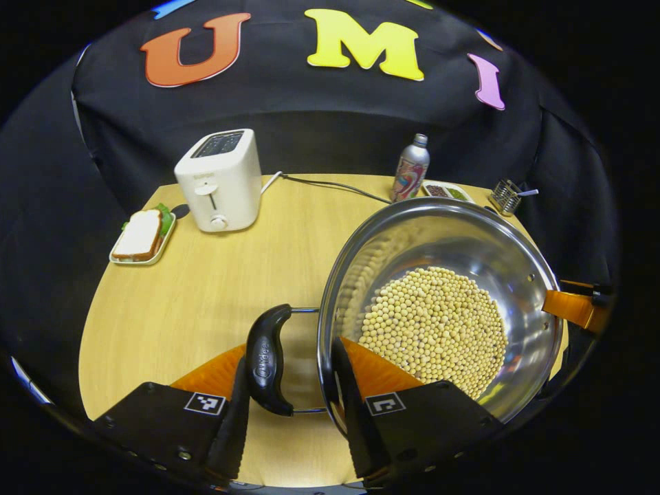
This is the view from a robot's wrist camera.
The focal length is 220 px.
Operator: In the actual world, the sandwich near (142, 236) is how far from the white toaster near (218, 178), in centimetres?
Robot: 21.2 cm.
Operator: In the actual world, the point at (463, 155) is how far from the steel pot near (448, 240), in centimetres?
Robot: 69.8 cm.
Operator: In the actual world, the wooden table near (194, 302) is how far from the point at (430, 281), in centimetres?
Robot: 32.6 cm.
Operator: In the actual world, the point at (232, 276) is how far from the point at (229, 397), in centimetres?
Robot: 28.5 cm.
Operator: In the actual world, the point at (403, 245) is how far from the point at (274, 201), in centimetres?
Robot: 34.7 cm.
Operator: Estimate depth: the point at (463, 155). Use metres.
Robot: 0.651 m.
